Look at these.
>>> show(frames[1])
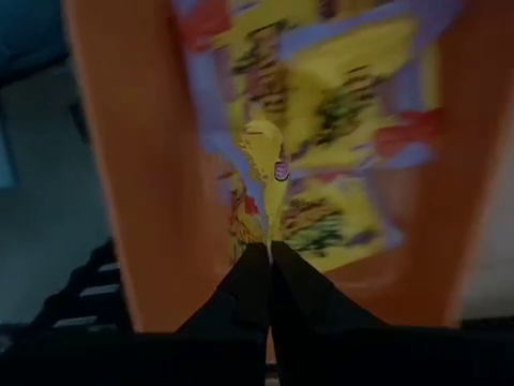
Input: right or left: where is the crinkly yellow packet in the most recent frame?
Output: Right
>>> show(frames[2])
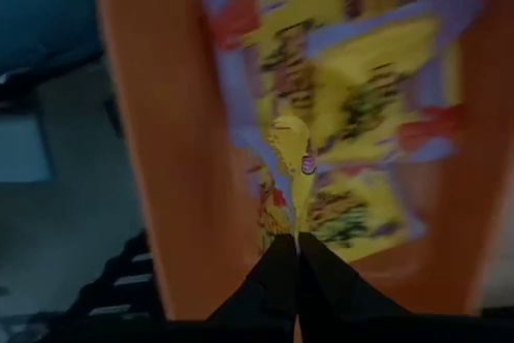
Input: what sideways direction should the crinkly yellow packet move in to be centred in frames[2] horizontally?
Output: Left
